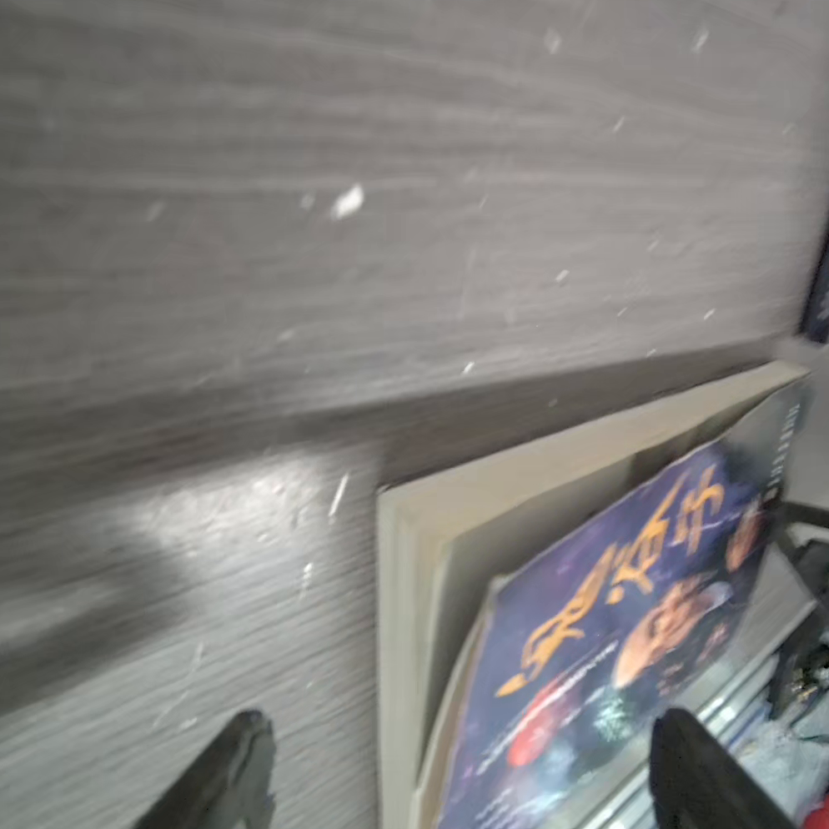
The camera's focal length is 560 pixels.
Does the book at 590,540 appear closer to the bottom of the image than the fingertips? No.
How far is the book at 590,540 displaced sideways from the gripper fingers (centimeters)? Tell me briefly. Just about 3 centimetres right.
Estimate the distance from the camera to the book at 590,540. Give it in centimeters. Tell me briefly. Around 14 centimetres.
